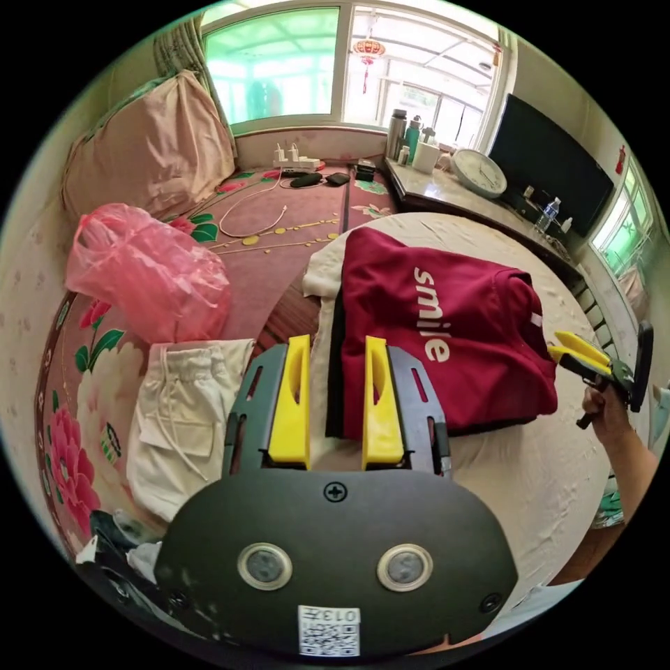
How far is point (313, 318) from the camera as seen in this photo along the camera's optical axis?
0.151m

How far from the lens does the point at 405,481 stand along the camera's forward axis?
47mm

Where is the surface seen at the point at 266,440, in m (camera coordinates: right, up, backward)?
(-0.026, -0.036, -0.063)

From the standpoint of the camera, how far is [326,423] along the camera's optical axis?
0.394 ft

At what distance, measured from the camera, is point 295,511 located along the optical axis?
0.040 meters

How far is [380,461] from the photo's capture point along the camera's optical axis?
0.061 metres

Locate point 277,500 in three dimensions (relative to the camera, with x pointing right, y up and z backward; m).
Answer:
(-0.017, -0.044, -0.042)

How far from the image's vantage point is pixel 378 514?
3.9cm

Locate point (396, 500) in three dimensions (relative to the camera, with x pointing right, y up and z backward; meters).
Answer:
(0.016, -0.044, -0.042)

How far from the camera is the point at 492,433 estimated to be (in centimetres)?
12.6

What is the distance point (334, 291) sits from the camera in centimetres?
15.8

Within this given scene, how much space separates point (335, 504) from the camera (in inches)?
1.65
